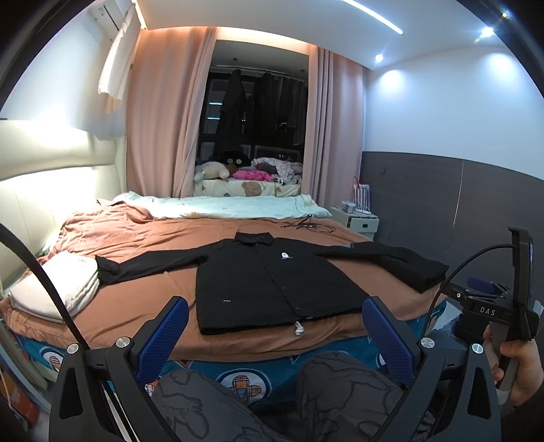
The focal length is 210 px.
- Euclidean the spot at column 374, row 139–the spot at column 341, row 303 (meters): 2.195
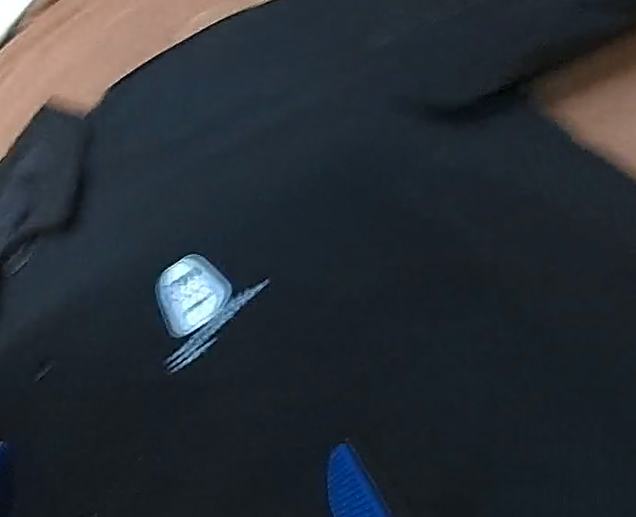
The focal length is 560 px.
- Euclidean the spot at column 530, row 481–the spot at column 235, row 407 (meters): 0.108
